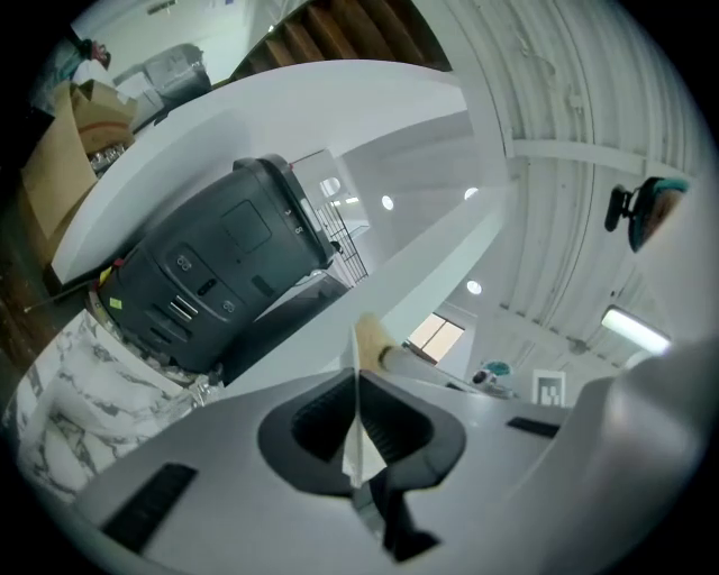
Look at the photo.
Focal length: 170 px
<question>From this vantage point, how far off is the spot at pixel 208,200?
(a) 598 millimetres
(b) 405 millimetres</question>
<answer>b</answer>
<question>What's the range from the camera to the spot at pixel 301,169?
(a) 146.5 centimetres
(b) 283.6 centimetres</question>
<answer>a</answer>
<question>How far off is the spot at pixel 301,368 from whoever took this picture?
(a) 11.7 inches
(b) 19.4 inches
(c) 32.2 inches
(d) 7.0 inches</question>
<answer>b</answer>
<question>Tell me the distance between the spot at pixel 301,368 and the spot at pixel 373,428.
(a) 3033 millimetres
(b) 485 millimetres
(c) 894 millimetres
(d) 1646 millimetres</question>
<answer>b</answer>
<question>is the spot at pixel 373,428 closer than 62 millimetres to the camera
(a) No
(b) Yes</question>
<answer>a</answer>
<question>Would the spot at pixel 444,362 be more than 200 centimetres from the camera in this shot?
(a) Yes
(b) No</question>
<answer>a</answer>
